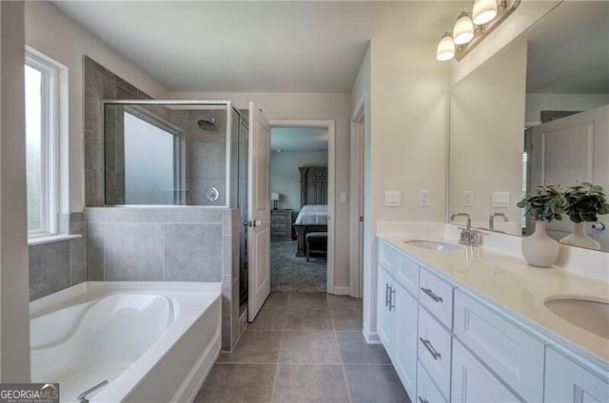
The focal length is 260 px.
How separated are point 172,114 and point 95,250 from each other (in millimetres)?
1290

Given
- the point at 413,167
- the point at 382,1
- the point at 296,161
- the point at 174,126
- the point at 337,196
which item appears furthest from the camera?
the point at 296,161

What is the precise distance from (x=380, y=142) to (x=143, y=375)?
6.36ft

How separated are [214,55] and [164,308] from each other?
81.1 inches

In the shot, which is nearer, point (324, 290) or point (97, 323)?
point (97, 323)

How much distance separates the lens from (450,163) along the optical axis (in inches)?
77.4

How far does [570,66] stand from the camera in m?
1.15

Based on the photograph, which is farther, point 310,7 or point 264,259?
point 264,259

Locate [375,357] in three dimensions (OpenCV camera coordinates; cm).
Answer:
(51, 112, 185)

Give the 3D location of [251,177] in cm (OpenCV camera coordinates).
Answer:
(-48, -22, 233)

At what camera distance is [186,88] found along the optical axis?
296 cm

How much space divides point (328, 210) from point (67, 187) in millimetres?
2302

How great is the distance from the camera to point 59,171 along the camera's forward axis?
177cm

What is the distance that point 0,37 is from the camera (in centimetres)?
45

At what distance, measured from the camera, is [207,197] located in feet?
7.50

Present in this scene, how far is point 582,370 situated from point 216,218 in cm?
189

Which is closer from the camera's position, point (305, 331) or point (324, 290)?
point (305, 331)

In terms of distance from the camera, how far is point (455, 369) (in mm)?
966

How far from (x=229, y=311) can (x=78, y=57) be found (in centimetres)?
214

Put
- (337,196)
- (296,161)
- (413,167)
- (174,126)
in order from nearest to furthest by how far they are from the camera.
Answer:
(413,167)
(174,126)
(337,196)
(296,161)

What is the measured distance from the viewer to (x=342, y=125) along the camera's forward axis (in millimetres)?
3006

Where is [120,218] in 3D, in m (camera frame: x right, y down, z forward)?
(-1.39, 0.13, 1.94)

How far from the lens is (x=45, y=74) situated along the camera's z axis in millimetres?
1695
